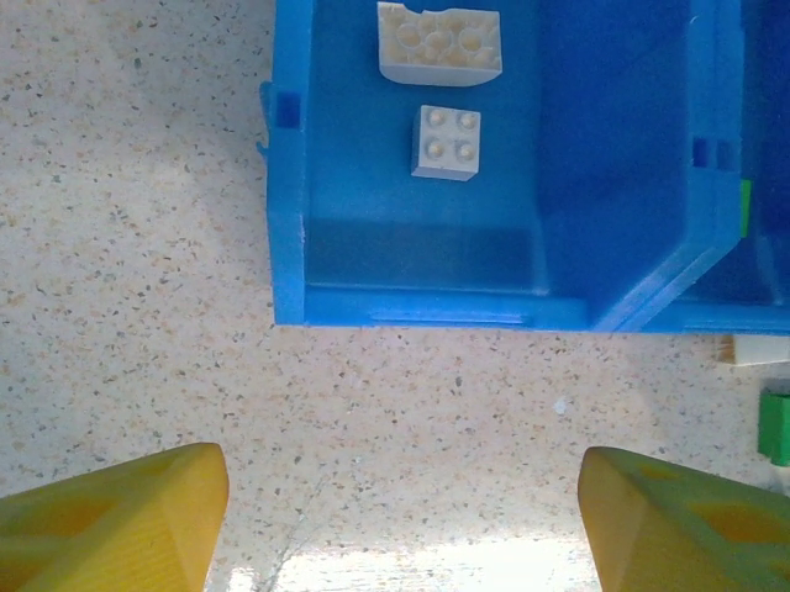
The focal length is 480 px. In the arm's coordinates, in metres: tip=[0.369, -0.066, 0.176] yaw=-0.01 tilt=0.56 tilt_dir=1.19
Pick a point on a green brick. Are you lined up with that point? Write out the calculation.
Green brick: pixel (774, 406)
Where the gripper would land: (333, 375)
Error right in the picture ≈ 0.269 m
Error up in the picture ≈ -0.025 m
Picture right, in the arm's axes = (cos(yaw), sin(yaw)) = (cos(-0.01), sin(-0.01)) = (1.000, -0.010)
Picture up, in the arm's axes = (-sin(yaw), cos(yaw)) = (0.010, 1.000)
Move = error right · picture right + error up · picture up = 0.269 · (1.000, -0.010) + (-0.025) · (0.010, 1.000) = (0.269, -0.028) m
New position = tip + move = (0.369, -0.066) + (0.269, -0.028) = (0.638, -0.094) m
Length of the move = √(0.269² + (-0.028)²) = 0.270 m
Lined up (within 0.02 m)? 0.270 ≥ 0.02, so no
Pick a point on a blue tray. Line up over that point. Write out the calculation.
Blue tray: pixel (599, 209)
Where the gripper would land: (333, 375)
Error right in the picture ≈ 0.121 m
Error up in the picture ≈ 0.082 m
Picture right, in the arm's axes = (cos(yaw), sin(yaw)) = (cos(-0.01), sin(-0.01)) = (1.000, -0.010)
Picture up, in the arm's axes = (-sin(yaw), cos(yaw)) = (0.010, 1.000)
Move = error right · picture right + error up · picture up = 0.121 · (1.000, -0.010) + 0.082 · (0.010, 1.000) = (0.122, 0.081) m
New position = tip + move = (0.369, -0.066) + (0.122, 0.081) = (0.491, 0.015) m
Length of the move = √(0.122² + 0.081²) = 0.146 m
Lined up before the move (within 0.02 m)? 0.146 ≥ 0.02, so no
